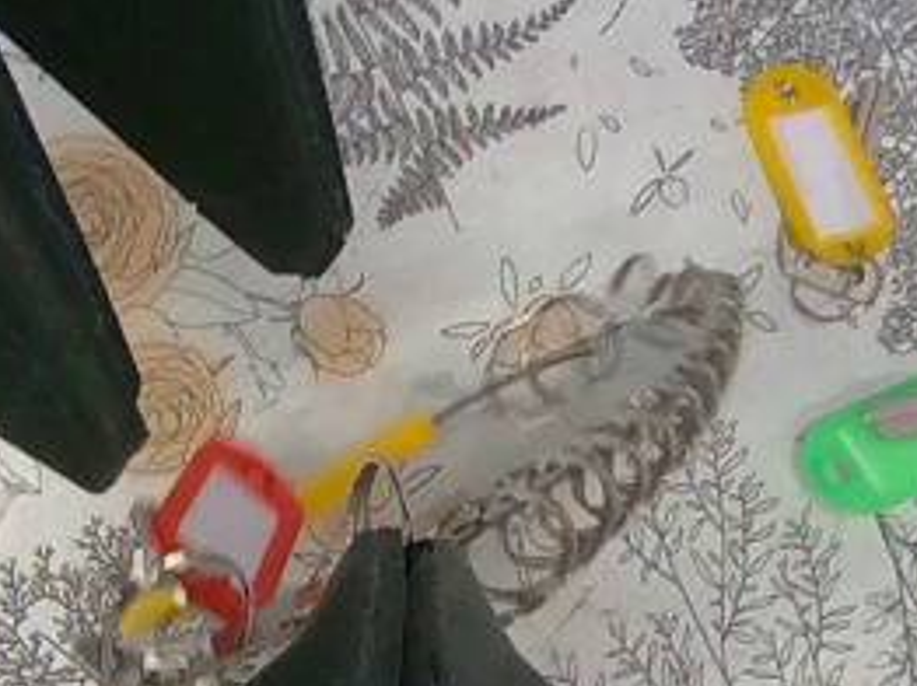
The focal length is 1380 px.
1. Can you confirm whether the yellow-tagged key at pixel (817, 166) is narrower than 4 cm? (Y/N)
Y.
2. In which direction, left or right, would the yellow-tagged key need to slide to be horizontally centred in this wrist-camera image?
Left.
